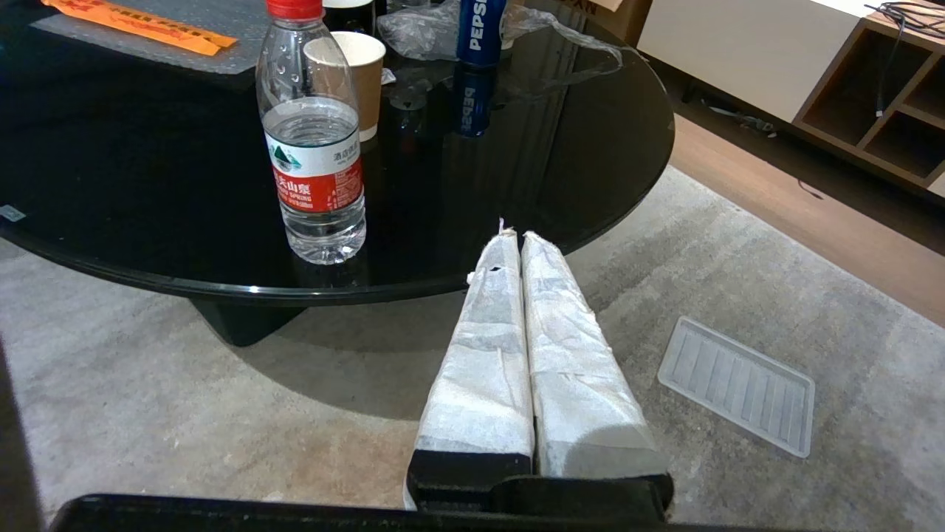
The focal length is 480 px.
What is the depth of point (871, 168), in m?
1.474
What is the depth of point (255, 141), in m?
0.517
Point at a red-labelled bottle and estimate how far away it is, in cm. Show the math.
Position in the image: (306, 98)
Edge pixels: (266, 137), (357, 122)
Apparent size = √((357 − 266)² + (137 − 122)²) = 92 px
Physical size ≈ 6.2 cm
Depth = focal length × physical size ÷ apparent size = 480 × 6.2 ÷ 92 = 32.3 cm
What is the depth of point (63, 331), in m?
0.813
